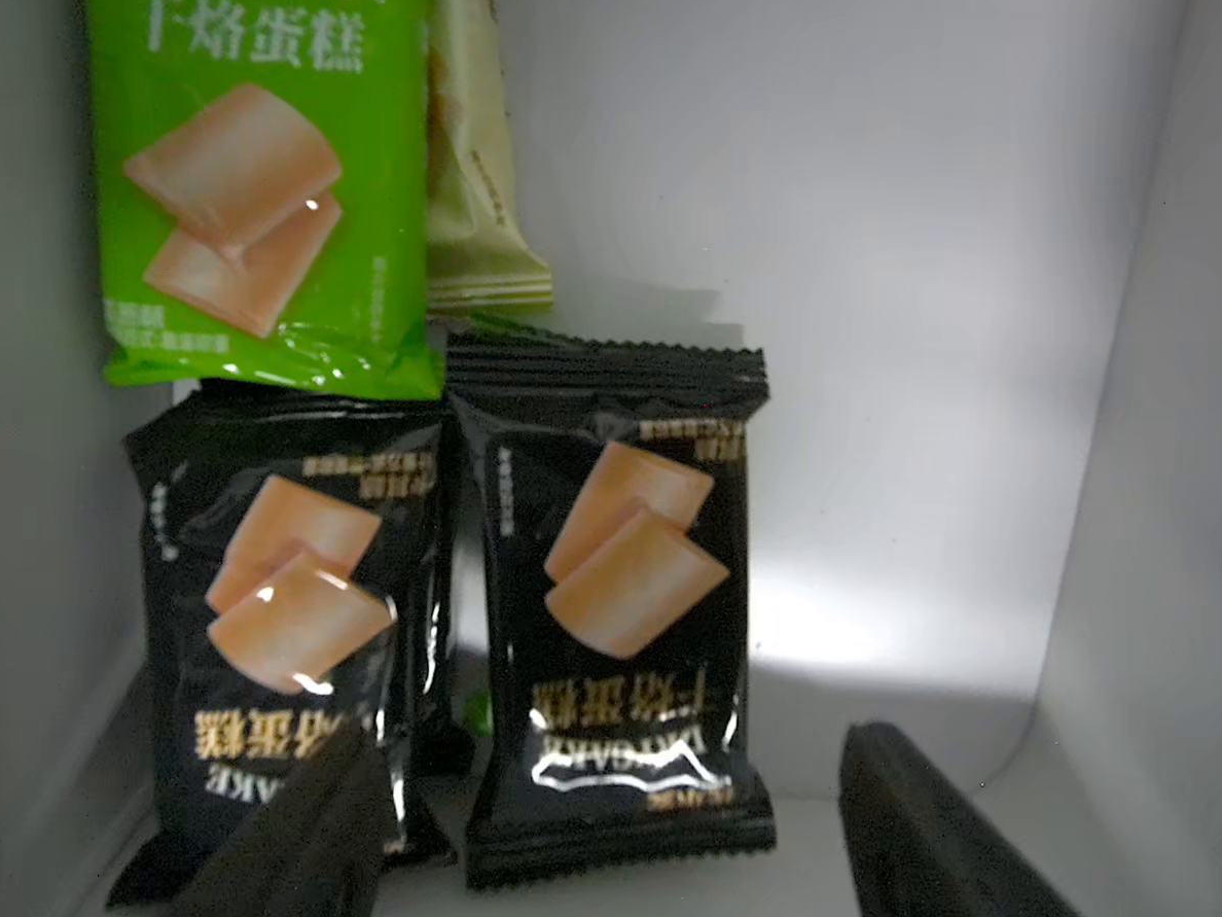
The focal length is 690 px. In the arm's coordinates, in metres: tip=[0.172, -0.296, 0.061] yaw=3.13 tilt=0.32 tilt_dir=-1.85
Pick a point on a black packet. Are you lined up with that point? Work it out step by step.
Black packet: pixel (619, 774)
Spot straight below the gripper: (583, 693)
Offset right in the picture ~ 0.006 m
Offset up in the picture ~ -0.015 m
Picture right, in the arm's axes = (cos(yaw), sin(yaw)) = (cos(3.13), sin(3.13)) = (-1.000, 0.012)
Picture up, in the arm's axes = (-sin(yaw), cos(yaw)) = (-0.012, -1.000)
Move = offset right * picture right + offset up * picture up = 0.006 * (-1.000, 0.012) + (-0.015) * (-0.012, -1.000) = (-0.006, 0.015) m
Goal = tip + move = (0.172, -0.296) + (-0.006, 0.015) = (0.166, -0.281) m
Length of the move = sqrt((-0.006)**2 + 0.015**2) = 0.016 m
Lined up (within 0.02 m)? 0.016 < 0.02, so yes
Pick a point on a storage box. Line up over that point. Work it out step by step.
Storage box: pixel (1017, 97)
Spot straight below the gripper: (583, 693)
Offset right in the picture ~ 0.086 m
Offset up in the picture ~ 0.093 m
Picture right, in the arm's axes = (cos(yaw), sin(yaw)) = (cos(3.13), sin(3.13)) = (-1.000, 0.012)
Picture up, in the arm's axes = (-sin(yaw), cos(yaw)) = (-0.012, -1.000)
Move = offset right * picture right + offset up * picture up = 0.086 * (-1.000, 0.012) + 0.093 * (-0.012, -1.000) = (-0.087, -0.092) m
Goal = tip + move = (0.172, -0.296) + (-0.087, -0.092) = (0.085, -0.388) m
Length of the move = sqrt((-0.087)**2 + (-0.092)**2) = 0.127 m
Lined up to begin with (within 0.02 m)? 0.127 >= 0.02, so no
